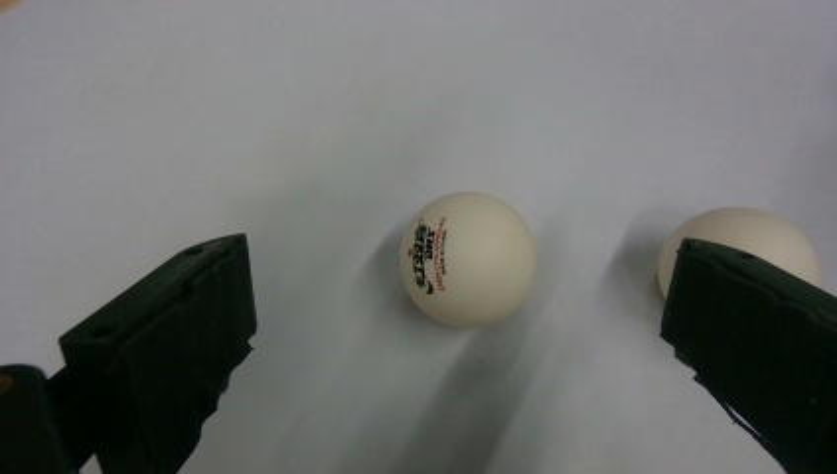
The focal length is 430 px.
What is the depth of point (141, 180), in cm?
15.6
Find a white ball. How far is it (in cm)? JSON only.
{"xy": [749, 230], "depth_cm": 11.6}
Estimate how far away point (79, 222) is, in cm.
14.8
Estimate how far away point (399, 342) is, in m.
0.137
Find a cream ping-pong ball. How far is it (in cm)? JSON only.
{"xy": [468, 253], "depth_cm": 11.0}
